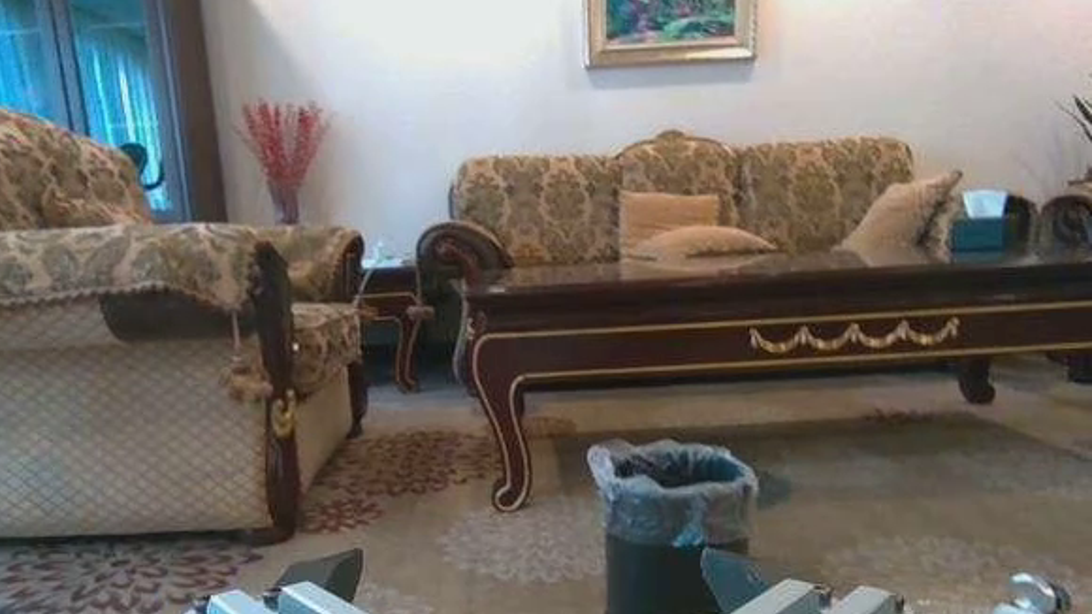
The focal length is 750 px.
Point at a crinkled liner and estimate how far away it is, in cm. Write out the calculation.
Position in the image: (701, 498)
Edge pixels: (599, 492), (757, 492)
Span in pixels = 757 - 599 = 158 px
True span ≈ 22.4 cm
Distance from the camera = focal length * true span / span in pixels = 750 * 22.4 / 158 = 106.3 cm
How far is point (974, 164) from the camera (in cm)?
357.7
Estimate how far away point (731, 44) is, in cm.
346.6
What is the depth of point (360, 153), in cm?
358.9
